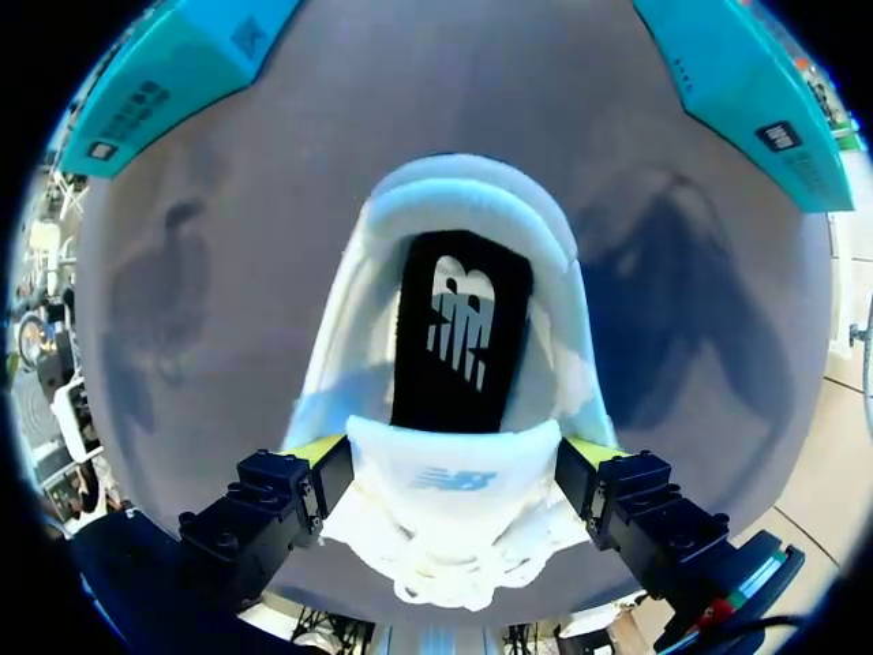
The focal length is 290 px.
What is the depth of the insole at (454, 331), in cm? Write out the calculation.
Actual size ~ 5.5 cm
Endpoints: (397, 324), (521, 341)
Size in the image = sqrt((521 - 397)**2 + (341 - 324)**2) = 125 px
Depth = focal length * actual size / size in the image = 290 * 5.5 / 125 = 12.8 cm
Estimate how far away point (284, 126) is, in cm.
14.4
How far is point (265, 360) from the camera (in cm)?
17.4
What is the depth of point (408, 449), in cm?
8.9
